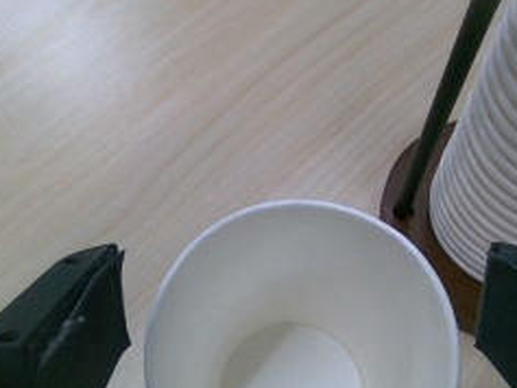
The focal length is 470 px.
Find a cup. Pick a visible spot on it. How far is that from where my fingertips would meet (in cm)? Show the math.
Where the fingertips would meet: at (298, 267), depth ≈ 11.2 cm
Cup: at (302, 332), depth ≈ 18.1 cm
Forward = object depth − fingertip depth = 18.1 − 11.2 = 6.9 cm
Right of the fingertips ≈ 0.8 cm
Down from the fingertips ≈ 2.9 cm
Distance = √(forward² + right² + down²) = √(6.9² + 0.8² + 2.9²) = 7.5 cm
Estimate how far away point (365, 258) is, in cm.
13.1
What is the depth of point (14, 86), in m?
0.26
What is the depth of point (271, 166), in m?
0.23
